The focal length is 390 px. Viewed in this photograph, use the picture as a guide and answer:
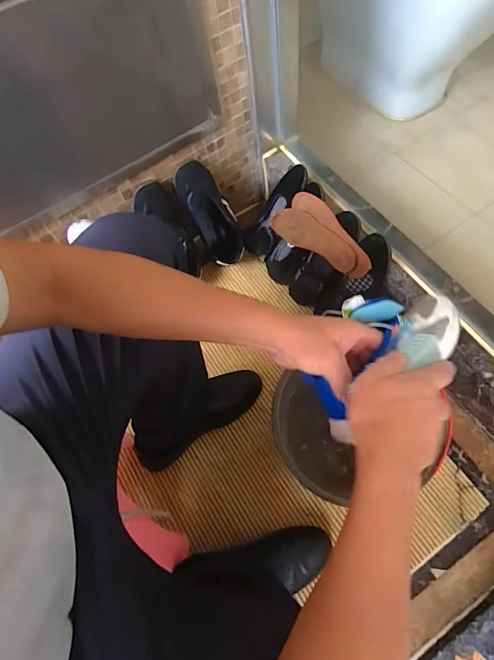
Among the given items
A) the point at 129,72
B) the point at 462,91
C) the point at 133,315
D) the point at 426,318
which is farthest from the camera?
the point at 462,91

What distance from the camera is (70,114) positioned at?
0.705 meters

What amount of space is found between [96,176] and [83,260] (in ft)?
1.686

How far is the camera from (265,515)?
0.749 metres

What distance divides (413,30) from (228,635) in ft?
4.194

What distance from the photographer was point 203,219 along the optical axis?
896mm

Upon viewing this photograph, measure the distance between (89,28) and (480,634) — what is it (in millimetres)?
1130

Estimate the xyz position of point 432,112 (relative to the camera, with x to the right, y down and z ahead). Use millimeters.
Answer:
(573, -668, 1187)

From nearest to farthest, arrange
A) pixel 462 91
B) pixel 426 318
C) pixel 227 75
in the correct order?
1. pixel 426 318
2. pixel 227 75
3. pixel 462 91

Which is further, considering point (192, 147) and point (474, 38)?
point (474, 38)

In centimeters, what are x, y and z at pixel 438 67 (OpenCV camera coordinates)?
(51.8, -70.7, 104.1)

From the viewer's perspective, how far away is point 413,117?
119.7 centimetres

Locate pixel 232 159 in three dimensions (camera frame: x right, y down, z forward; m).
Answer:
(-0.034, -0.421, 0.967)

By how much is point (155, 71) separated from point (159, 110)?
7.0cm

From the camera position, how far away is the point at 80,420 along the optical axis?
458mm

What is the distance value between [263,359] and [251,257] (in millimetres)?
280

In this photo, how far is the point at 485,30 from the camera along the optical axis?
3.130ft

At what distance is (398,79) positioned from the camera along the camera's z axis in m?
1.098

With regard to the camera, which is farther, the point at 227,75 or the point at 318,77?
the point at 318,77

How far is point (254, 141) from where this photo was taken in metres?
0.970

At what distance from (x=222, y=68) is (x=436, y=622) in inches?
43.07

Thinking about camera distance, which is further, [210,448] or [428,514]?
[210,448]

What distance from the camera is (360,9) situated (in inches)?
40.74
